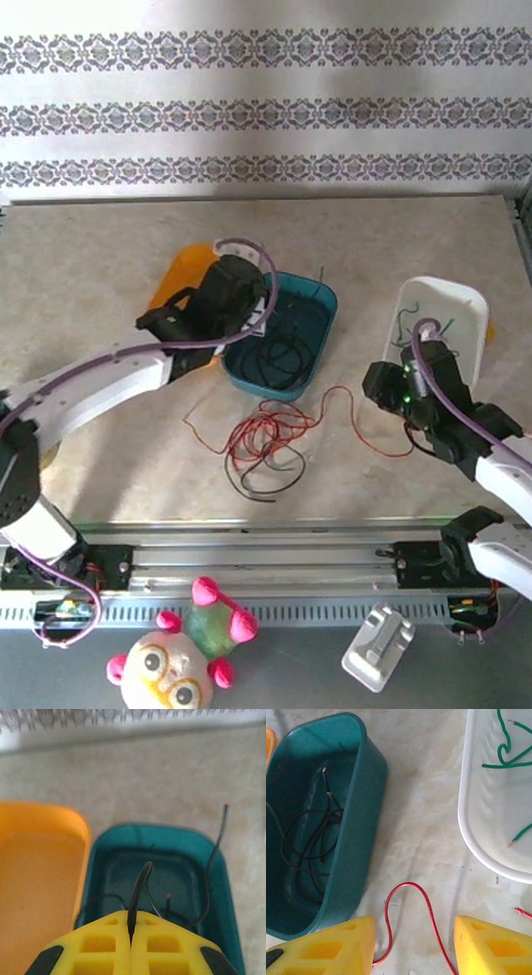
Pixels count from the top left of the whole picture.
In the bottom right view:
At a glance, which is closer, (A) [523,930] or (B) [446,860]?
(A) [523,930]

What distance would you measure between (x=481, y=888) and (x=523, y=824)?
6.8 centimetres

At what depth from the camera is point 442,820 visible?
226 millimetres

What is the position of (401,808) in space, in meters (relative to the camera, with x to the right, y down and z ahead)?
(0.004, -0.038, 0.256)

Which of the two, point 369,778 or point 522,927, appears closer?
point 522,927

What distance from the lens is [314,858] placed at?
0.987ft

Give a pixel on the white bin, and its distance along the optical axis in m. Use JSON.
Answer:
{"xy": [468, 825], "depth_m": 0.147}

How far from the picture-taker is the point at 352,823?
0.212m

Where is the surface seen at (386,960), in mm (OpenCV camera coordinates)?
(-13, 121, 222)

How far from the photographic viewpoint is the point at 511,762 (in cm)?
19.9

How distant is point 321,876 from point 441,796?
18.4 cm

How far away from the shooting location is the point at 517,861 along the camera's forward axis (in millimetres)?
179

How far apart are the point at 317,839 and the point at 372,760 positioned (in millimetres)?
140

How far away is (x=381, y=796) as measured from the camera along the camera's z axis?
0.867 ft

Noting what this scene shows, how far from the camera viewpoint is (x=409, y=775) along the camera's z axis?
0.262m

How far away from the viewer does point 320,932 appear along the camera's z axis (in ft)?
0.248

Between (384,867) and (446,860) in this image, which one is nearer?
(446,860)

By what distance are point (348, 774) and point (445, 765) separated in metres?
0.140
